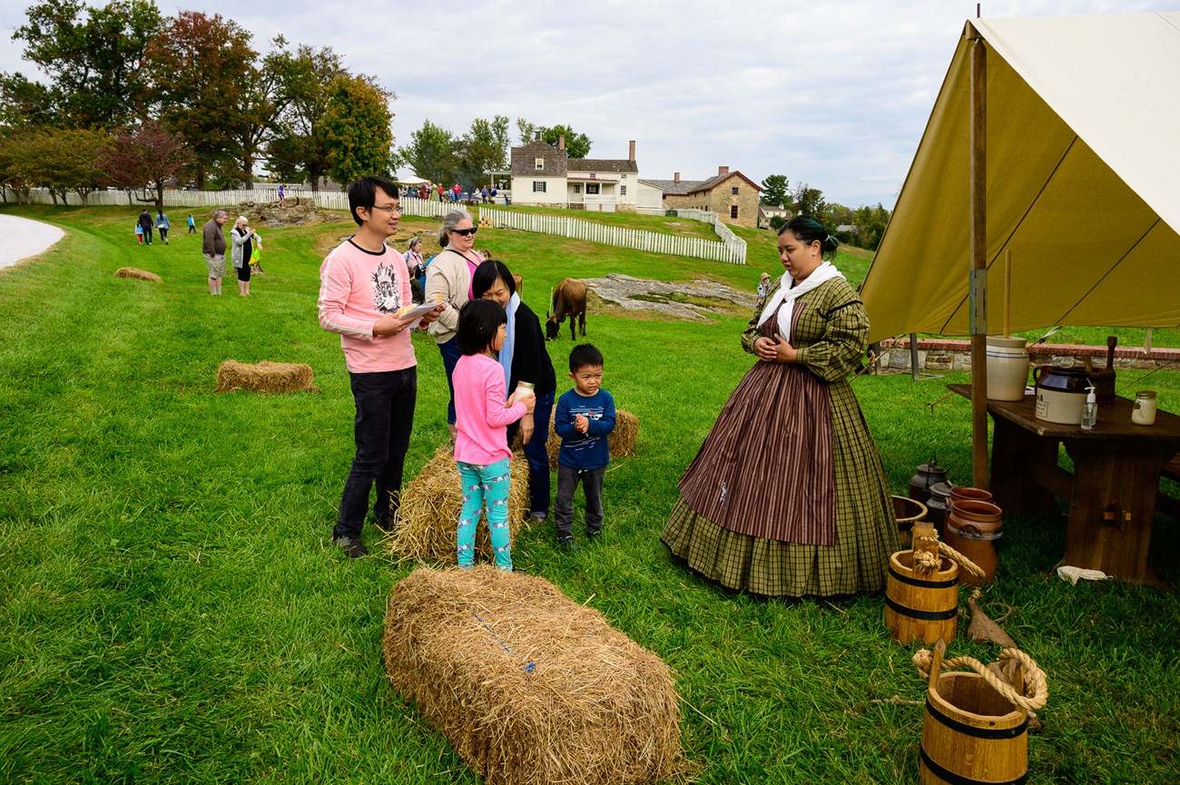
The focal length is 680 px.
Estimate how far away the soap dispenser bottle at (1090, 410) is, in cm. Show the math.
Endpoints: (1094, 386), (1086, 430)
Physical size ≈ 27.6 cm
Size in pixels = √((1094 − 1086)² + (430 − 386)²) = 45 px
Depth = focal length × physical size / size in pixels = 680 × 27.6 / 45 = 417.1 cm
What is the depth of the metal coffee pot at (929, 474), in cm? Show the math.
Endpoints: (940, 465), (909, 497)
Physical size ≈ 33.9 cm
Size in pixels = √((940 − 909)² + (497 − 465)²) = 45 px
Depth = focal length × physical size / size in pixels = 680 × 33.9 / 45 = 512.3 cm
